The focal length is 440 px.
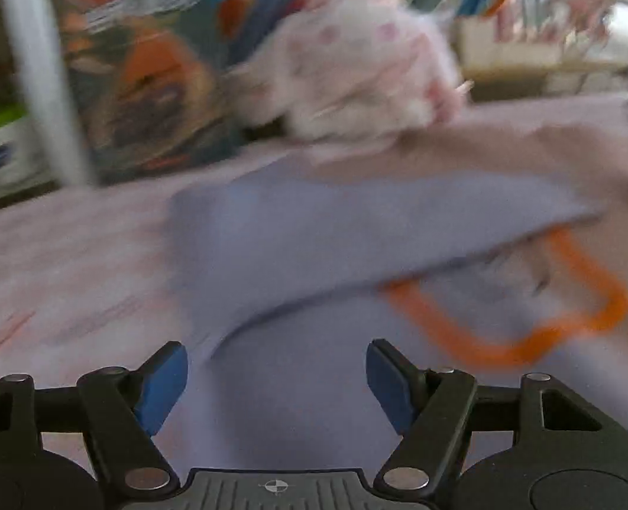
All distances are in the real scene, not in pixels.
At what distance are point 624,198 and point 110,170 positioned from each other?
50.8 centimetres

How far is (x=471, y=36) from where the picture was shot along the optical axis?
0.545 meters

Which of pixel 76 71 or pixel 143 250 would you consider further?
pixel 76 71

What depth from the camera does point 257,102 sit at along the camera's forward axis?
1.496ft

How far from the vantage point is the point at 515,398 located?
3.46 inches

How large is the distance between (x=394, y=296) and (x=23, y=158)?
1.632ft

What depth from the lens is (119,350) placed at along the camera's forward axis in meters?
0.242

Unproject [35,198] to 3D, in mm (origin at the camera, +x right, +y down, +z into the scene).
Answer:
(-328, -66, 446)

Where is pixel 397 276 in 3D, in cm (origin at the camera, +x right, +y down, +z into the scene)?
(5.0, 1.3, 26.4)

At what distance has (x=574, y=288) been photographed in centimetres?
23.6

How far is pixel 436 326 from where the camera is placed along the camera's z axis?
0.751 ft

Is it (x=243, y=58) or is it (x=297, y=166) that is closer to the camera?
(x=297, y=166)

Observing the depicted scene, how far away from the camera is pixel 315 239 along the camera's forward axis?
0.945ft

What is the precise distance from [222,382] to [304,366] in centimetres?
4.1

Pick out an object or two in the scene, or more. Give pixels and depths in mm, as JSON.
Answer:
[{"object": "sweater", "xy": [295, 403], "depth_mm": 193}]

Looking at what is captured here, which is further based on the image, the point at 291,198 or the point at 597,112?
the point at 597,112

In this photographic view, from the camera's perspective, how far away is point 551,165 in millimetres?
385
